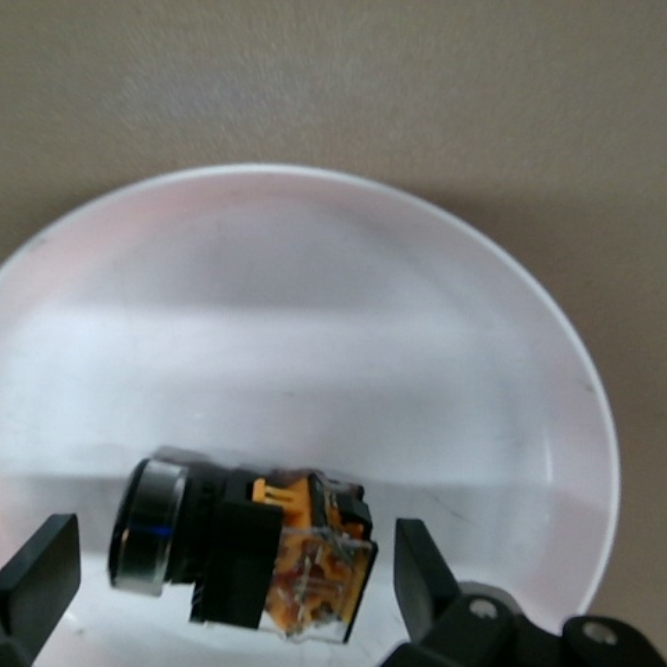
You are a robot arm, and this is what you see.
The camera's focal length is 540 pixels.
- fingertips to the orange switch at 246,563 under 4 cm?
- yep
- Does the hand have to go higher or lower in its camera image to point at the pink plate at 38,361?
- up
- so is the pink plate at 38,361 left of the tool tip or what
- yep
